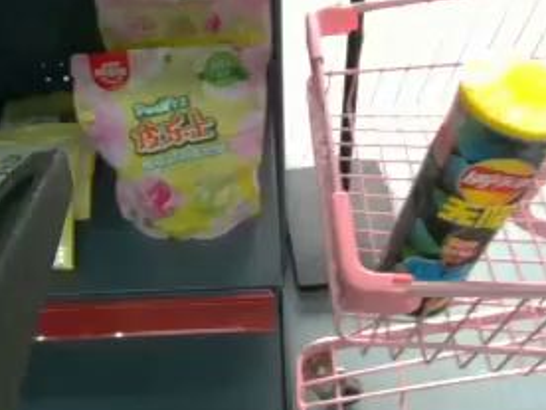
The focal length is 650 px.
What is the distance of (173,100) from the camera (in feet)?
1.871

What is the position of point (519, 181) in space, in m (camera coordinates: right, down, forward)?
(0.145, -0.014, 0.385)

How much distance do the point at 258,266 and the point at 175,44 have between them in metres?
0.233

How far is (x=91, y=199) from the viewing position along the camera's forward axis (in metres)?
0.698

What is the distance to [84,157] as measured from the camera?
27.71 inches

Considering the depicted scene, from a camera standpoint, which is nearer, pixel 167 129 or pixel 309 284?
pixel 167 129

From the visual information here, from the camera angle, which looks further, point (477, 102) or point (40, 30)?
point (40, 30)

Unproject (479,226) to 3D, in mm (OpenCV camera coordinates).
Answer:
(132, 14, 418)

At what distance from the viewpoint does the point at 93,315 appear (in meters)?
0.638

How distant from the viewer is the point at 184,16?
2.054ft

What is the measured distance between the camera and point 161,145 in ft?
1.933

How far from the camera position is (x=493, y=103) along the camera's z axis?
35.5 cm

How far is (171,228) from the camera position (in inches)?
25.65

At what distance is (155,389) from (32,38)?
524 mm

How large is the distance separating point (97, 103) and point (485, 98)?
1.136 ft

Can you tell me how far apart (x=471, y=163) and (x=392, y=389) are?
810mm

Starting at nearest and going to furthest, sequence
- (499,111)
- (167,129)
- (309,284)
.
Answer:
(499,111) → (167,129) → (309,284)

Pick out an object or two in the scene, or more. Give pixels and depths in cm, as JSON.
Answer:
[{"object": "yellow-lidded chip can", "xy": [487, 175], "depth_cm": 38.2}]
